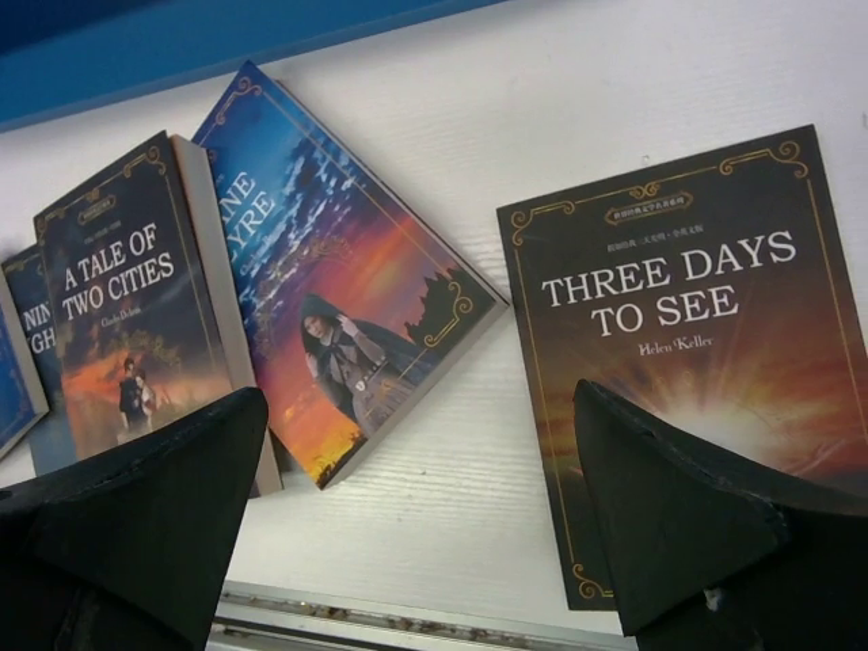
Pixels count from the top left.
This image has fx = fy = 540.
Is the book at pixel column 682, row 284 closer to the image's left edge than to its right edge? No.
If you cut the photo in half but wanted to keep the book at pixel column 682, row 284, which half would you keep, right or left? Right.
